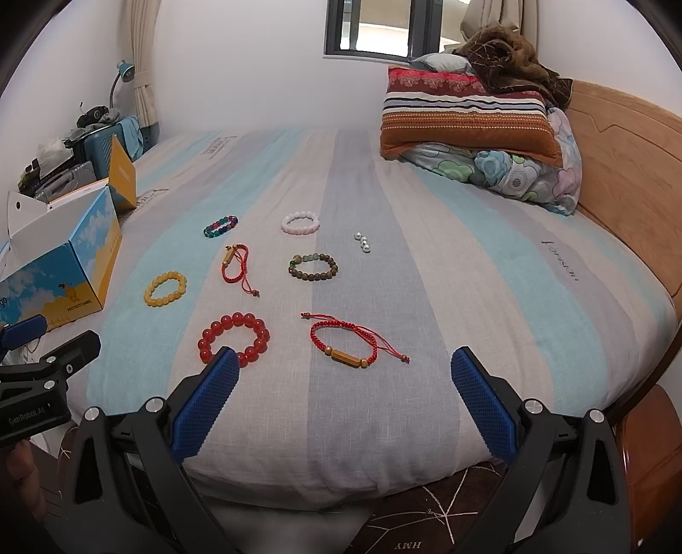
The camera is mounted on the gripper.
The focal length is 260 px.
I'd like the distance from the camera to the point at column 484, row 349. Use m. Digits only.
0.267
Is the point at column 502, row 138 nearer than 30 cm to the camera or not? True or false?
false
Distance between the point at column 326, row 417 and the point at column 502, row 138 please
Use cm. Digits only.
86.6
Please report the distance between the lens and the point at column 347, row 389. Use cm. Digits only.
22.7
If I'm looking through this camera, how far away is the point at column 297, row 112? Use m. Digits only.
1.106
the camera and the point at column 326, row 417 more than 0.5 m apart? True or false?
false
